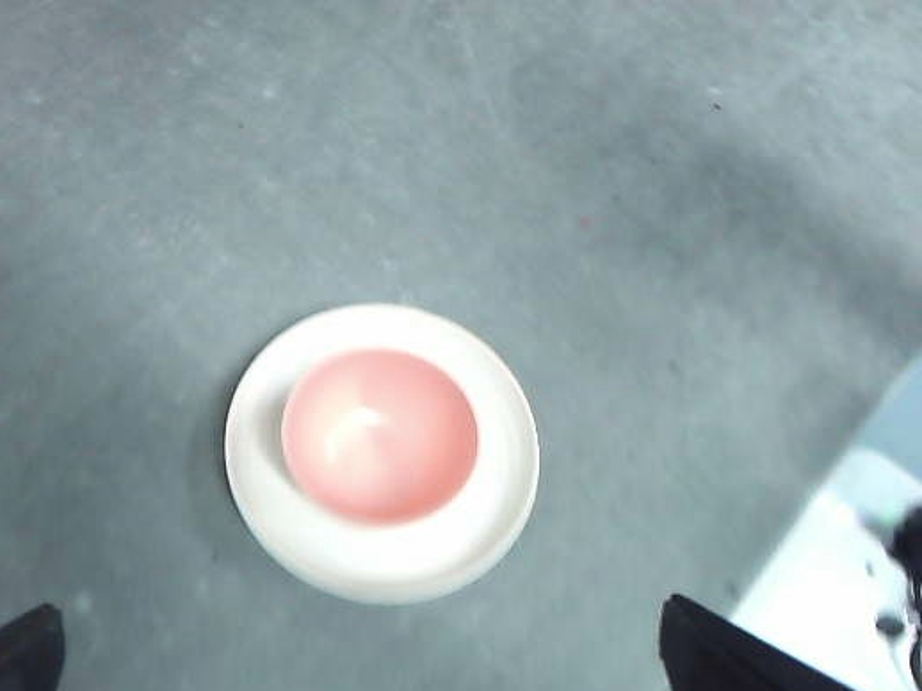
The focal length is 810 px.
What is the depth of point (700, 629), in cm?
10.7
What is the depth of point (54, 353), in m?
0.54
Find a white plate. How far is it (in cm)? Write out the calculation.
Pixel: (420, 560)
Endpoints: (225, 454), (538, 454)
Size in the image = 538 − 225 = 313 px
Actual size ≈ 20.1 cm
Depth = focal length × actual size ÷ size in the image = 810 × 20.1 ÷ 313 = 52.0 cm
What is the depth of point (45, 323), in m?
0.55
